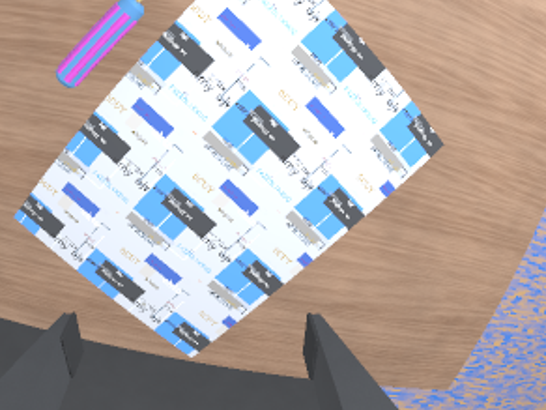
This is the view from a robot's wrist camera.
Question: Which is further off, the surface at 113,409 or the screwdriver at 103,36?
Answer: The surface at 113,409.

Question: So how far is the surface at 214,377 from the surface at 236,382?
Answer: 46 mm.

Question: Let me check the distance from the surface at 113,409 to the screwdriver at 103,36.
Answer: 635 mm.

Question: In terms of depth, which comes first from the camera: the surface at 214,377 or the surface at 240,233?
Answer: The surface at 240,233.

Question: I'd like the distance from the camera to the surface at 236,382.
Answer: 810 mm.

